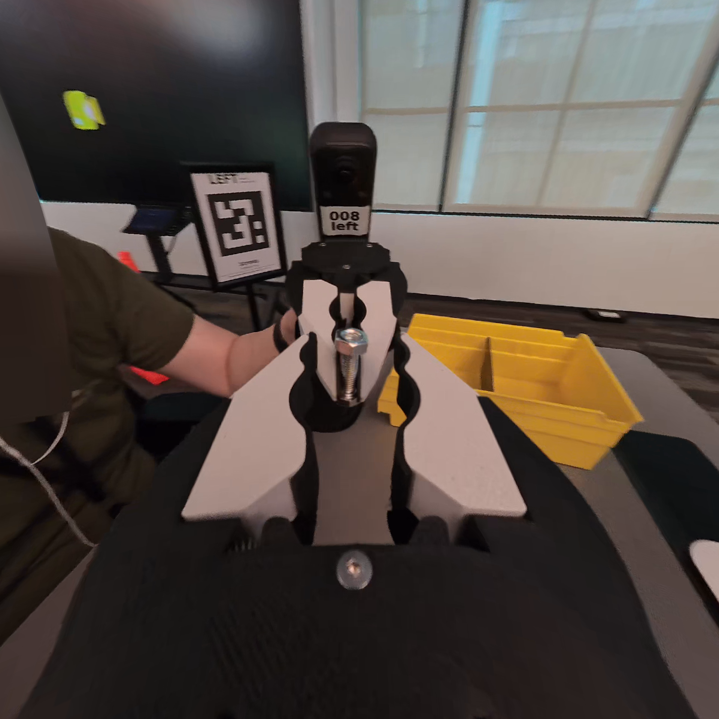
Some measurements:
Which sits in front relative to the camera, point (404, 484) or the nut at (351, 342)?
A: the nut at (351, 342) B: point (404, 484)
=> B: point (404, 484)
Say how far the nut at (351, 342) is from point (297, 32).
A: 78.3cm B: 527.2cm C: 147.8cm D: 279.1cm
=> C: 147.8cm
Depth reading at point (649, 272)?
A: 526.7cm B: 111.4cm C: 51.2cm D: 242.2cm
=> D: 242.2cm
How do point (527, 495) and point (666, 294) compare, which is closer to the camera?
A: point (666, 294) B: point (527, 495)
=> B: point (527, 495)
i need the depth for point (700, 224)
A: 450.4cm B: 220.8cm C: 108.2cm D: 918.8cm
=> B: 220.8cm
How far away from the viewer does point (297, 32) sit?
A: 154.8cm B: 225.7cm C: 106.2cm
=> C: 106.2cm
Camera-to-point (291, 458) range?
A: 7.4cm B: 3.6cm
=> A: 7.4cm
